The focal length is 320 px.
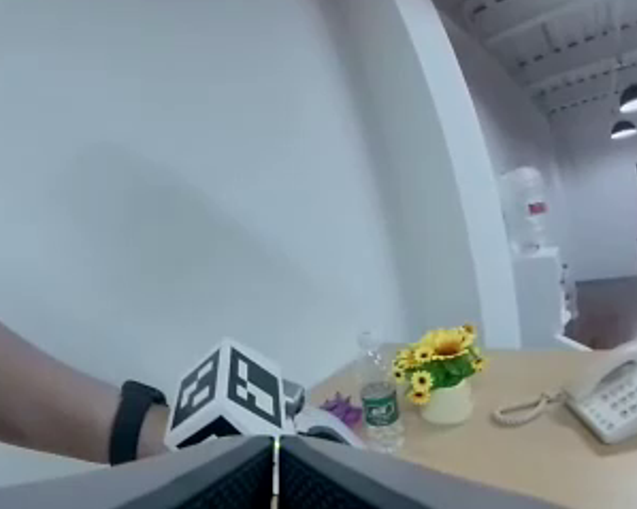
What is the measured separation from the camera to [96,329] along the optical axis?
0.548 m

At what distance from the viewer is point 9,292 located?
0.445 m

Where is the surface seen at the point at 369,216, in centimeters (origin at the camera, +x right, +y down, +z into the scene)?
(18.6, -14.0, 117.4)

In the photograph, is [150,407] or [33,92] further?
[33,92]

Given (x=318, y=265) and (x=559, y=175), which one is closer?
(x=318, y=265)

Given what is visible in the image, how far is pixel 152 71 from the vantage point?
707 millimetres

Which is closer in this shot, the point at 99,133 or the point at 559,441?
the point at 559,441

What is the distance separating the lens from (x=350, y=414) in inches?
24.86

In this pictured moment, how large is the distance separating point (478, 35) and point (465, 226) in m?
2.760

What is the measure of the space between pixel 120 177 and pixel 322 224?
59.4 cm

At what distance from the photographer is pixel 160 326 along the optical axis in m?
0.640

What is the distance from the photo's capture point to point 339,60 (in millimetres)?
1224

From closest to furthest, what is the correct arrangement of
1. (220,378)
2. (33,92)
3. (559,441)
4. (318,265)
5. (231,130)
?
1. (220,378)
2. (559,441)
3. (33,92)
4. (231,130)
5. (318,265)

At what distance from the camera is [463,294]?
118.0 cm

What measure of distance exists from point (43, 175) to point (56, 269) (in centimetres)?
19.9

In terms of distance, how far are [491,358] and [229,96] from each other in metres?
1.005

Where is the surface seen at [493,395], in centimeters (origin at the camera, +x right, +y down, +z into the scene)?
(37.6, 28.8, 61.1)

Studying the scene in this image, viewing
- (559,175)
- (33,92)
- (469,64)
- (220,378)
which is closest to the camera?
(220,378)

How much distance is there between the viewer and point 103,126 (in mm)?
612

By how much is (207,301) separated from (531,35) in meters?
4.385

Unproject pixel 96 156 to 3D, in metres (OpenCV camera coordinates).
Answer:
(-0.475, -0.225, 0.596)

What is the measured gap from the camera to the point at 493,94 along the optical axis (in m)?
3.077

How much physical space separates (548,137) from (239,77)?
227.88 inches
